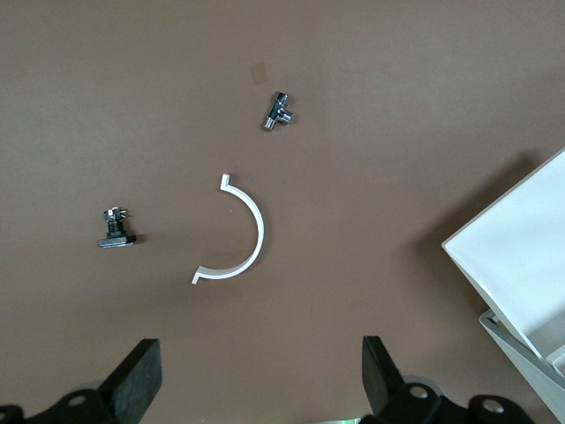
Prompt: Distance from camera: which is greater, point (183,206) or point (374,346)?
(A) point (374,346)
(B) point (183,206)
Response: (B) point (183,206)

Prompt: What's the z-distance of point (70,281) from the camera?
(A) 0.304 m
(B) 1.173 m
(C) 0.597 m
(D) 2.304 m
Response: (C) 0.597 m

Prompt: depth from camera for point (188,213)
(A) 2.958 m
(B) 0.575 m
(C) 1.713 m
(D) 0.992 m
Response: (B) 0.575 m

Prompt: Estimate the camera's range to point (375,237).
(A) 1.101 m
(B) 3.915 m
(C) 2.076 m
(D) 0.584 m
Response: (D) 0.584 m

